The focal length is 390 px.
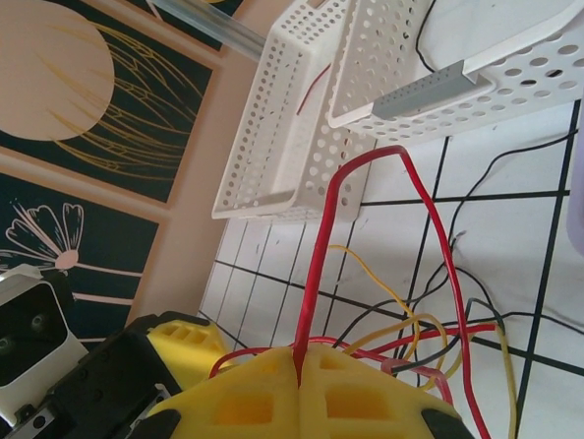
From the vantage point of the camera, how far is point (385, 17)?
1.265 ft

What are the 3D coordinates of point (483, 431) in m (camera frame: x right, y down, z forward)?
(0.113, 0.125, 0.226)

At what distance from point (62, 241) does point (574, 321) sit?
75.5 cm

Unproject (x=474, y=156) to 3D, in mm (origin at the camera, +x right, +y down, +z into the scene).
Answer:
(142, -49, 303)

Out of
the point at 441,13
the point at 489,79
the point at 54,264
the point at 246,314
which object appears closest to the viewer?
the point at 489,79

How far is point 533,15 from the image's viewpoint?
0.964 feet

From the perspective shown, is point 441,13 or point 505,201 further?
point 441,13

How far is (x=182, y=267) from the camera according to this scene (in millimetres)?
799

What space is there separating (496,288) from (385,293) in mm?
101

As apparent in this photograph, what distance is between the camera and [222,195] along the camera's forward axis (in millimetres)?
585

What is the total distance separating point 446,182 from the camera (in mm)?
319

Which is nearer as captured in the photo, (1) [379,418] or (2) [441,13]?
(1) [379,418]

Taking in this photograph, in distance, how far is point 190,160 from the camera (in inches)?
32.02

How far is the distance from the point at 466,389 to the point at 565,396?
0.178 ft

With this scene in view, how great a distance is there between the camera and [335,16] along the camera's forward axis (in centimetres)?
56.3

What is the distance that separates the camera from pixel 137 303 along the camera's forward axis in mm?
758

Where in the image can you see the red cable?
(316, 270)

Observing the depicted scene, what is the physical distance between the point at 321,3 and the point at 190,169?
41.8cm
